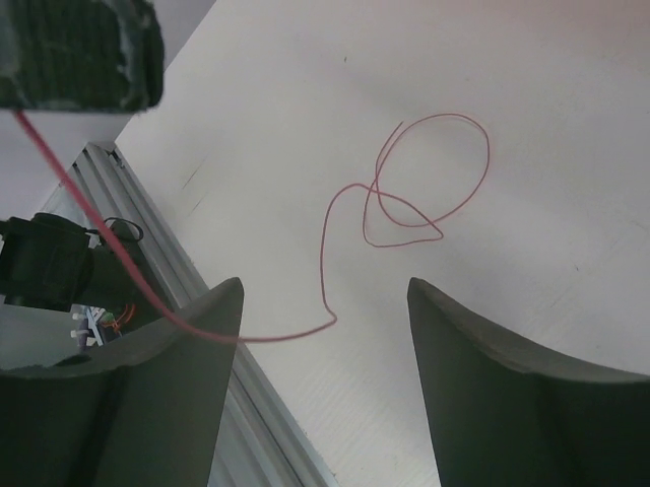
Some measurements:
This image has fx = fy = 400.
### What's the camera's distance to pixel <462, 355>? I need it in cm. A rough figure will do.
Close to 9 centimetres.

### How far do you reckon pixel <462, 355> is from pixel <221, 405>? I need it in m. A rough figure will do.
They're about 0.08 metres apart.

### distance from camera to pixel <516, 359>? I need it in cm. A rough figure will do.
Close to 8 centimetres.

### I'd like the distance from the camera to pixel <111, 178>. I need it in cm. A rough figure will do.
I'd estimate 58 centimetres.

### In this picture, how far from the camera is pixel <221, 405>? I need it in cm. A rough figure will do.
I'd estimate 12 centimetres.

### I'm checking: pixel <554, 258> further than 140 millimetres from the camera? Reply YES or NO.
YES

